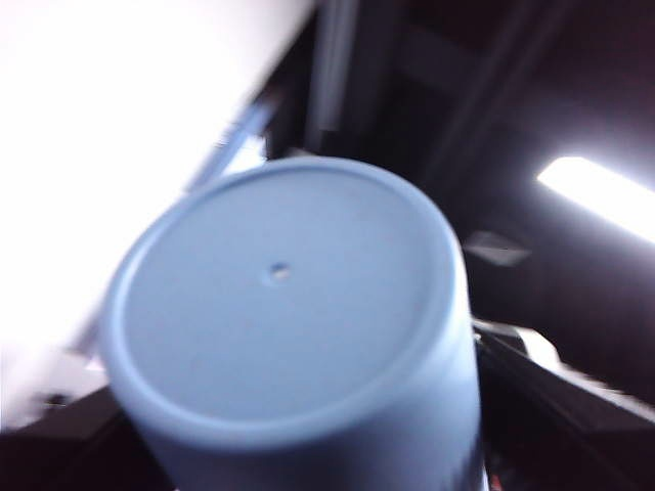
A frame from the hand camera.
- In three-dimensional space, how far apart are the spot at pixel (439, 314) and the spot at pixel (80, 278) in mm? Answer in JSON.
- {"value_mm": 1291}
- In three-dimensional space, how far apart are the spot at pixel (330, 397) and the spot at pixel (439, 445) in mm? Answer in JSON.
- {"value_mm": 22}
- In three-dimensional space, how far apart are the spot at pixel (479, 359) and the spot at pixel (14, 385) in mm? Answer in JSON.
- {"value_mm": 1223}
